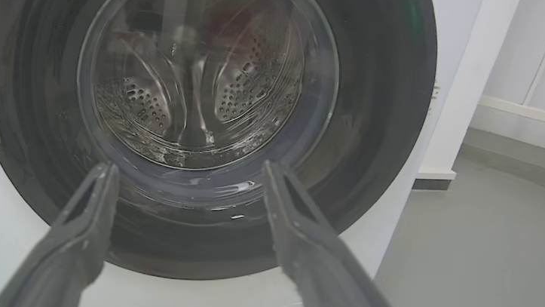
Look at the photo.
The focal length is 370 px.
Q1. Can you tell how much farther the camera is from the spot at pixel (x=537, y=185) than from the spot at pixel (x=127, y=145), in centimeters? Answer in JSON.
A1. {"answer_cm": 112.6}

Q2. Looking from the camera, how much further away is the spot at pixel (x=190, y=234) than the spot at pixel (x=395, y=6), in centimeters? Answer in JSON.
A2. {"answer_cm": 8.1}

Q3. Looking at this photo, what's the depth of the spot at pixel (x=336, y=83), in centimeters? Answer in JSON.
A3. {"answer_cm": 45.5}

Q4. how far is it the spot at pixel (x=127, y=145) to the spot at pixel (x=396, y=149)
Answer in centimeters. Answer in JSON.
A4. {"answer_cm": 33.3}

